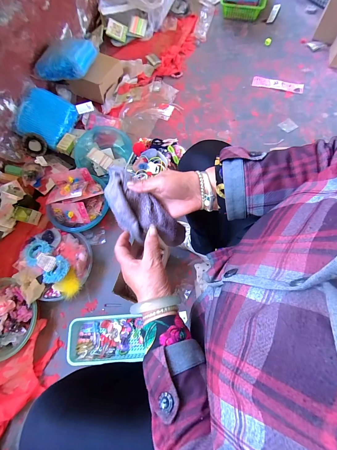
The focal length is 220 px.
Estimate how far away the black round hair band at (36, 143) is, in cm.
92.5
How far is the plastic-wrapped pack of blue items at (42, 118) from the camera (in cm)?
95.1
